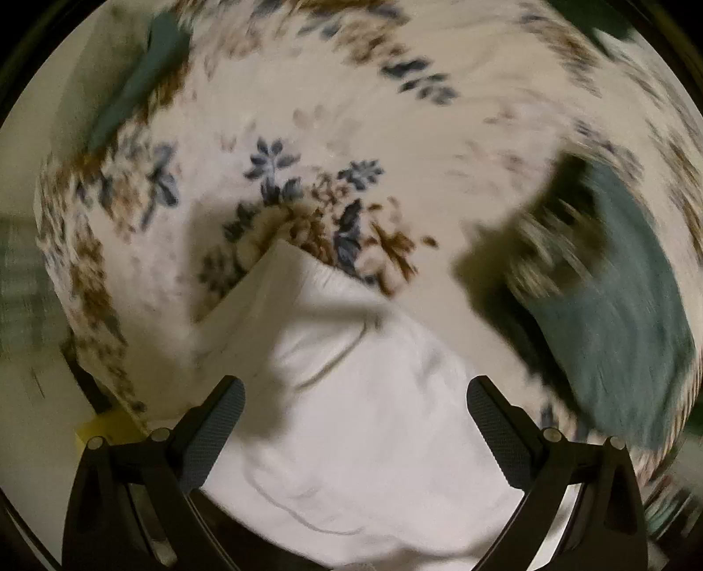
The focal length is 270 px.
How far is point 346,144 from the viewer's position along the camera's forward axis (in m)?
0.240

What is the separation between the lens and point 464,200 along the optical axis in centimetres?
23.8

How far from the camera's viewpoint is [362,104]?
23.9 centimetres

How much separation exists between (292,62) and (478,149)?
22.8cm

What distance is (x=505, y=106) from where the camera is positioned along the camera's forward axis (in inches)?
9.28

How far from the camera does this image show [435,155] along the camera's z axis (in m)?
0.238

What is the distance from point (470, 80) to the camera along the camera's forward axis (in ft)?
0.776

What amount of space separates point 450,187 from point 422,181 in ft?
0.092

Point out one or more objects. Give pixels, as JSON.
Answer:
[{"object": "grey-green folded garment", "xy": [144, 64]}, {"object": "floral bedspread", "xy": [308, 130]}]

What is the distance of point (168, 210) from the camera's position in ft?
0.818

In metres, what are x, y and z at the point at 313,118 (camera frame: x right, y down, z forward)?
(-0.037, -0.167, 0.240)

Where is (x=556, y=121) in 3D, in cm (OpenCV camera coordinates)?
(25.6, -21.0, 23.1)

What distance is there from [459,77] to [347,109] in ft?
0.469

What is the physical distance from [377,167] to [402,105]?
8.1 centimetres

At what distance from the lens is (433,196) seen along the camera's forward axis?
0.786 feet
